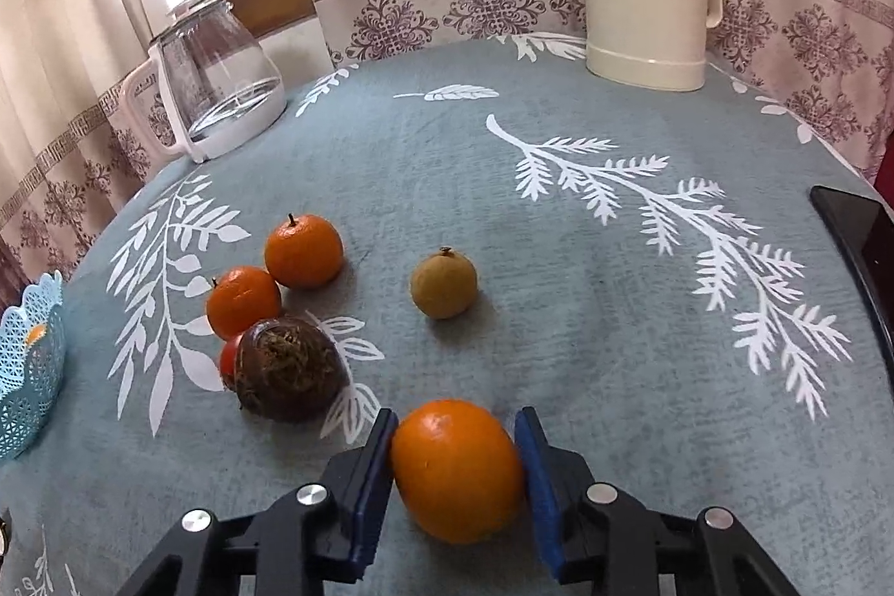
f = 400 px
> What depth does the camera see the tan round fruit at <445, 284> at? (in cm) Number only.
15.5
> Which one is more distant from the lens: the dark brown fruit at <290, 370> or the large orange at <457, 470>?
dark brown fruit
> Please work out how wide the tan round fruit at <445, 284> is. (in cm) Number only.
2.8
